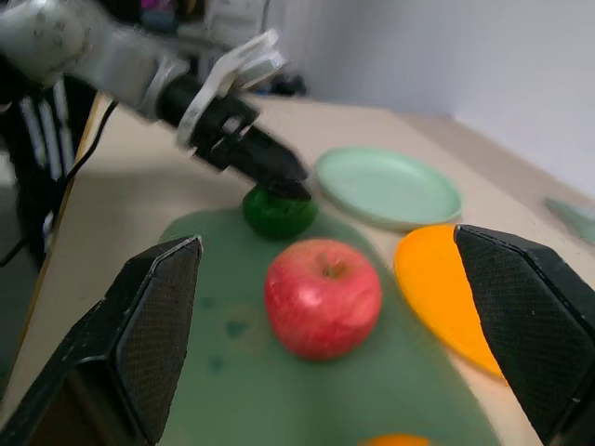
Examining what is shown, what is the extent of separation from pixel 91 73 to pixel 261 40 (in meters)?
0.14

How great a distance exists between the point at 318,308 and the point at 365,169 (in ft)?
1.15

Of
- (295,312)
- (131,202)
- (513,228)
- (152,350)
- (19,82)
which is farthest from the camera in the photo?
(513,228)

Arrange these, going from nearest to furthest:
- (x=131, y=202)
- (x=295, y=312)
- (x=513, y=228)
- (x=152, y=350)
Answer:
1. (x=152, y=350)
2. (x=295, y=312)
3. (x=131, y=202)
4. (x=513, y=228)

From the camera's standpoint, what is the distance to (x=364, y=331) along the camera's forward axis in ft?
0.77

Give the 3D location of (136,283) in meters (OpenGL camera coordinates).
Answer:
(-0.029, -0.012, -0.068)

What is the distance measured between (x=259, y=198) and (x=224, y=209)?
6.9 centimetres

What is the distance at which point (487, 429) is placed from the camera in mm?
235

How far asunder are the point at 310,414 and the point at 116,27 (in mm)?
313

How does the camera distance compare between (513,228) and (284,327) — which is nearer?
(284,327)

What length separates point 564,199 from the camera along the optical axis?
0.57 m

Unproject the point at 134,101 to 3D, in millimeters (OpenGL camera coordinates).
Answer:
(-131, 99, -302)

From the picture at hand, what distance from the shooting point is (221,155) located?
0.30 metres

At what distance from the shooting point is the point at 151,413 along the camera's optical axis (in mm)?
66

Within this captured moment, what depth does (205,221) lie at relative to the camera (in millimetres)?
360

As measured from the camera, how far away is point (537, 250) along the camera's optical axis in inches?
2.92

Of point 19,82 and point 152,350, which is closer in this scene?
point 152,350

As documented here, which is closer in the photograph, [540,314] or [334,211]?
[540,314]

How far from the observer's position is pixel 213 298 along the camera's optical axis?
0.28 metres

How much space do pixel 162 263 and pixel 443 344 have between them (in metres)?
0.27

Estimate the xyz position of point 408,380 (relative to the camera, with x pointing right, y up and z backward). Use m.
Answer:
(0.080, -0.110, -0.254)

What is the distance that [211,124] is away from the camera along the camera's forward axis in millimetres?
292

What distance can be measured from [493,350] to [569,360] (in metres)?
0.02
